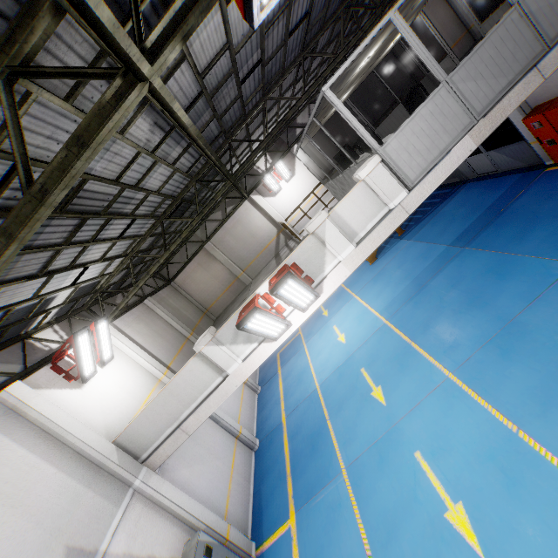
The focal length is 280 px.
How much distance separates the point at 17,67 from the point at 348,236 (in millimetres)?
5881

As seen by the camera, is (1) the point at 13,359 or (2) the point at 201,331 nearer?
(1) the point at 13,359

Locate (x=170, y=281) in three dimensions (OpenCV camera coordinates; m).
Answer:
(-7.21, 0.14, 18.53)

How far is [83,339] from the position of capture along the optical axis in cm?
838

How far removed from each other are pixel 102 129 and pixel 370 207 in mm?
5483

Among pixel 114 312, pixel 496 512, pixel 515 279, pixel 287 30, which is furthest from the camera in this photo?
pixel 114 312

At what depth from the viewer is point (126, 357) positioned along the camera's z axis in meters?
10.6

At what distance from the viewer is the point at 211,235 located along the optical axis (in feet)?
59.2

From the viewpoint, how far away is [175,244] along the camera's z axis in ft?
34.8

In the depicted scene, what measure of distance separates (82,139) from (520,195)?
1331cm

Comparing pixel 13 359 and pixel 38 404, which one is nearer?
pixel 38 404

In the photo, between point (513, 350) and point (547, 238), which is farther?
point (547, 238)

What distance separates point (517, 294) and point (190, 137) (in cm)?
878

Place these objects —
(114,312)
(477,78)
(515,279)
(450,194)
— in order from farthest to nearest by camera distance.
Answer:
(450,194)
(114,312)
(515,279)
(477,78)

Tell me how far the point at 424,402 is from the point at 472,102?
727 centimetres

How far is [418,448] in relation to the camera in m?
6.58

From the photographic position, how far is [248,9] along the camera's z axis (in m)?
2.79

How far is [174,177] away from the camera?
8.80 meters

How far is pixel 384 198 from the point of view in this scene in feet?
21.4

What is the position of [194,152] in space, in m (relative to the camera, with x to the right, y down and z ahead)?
(-2.59, -3.91, 8.59)

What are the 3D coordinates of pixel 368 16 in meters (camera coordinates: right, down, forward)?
(4.30, -12.65, 13.42)

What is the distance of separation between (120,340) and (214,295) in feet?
27.8

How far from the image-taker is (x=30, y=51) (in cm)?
278
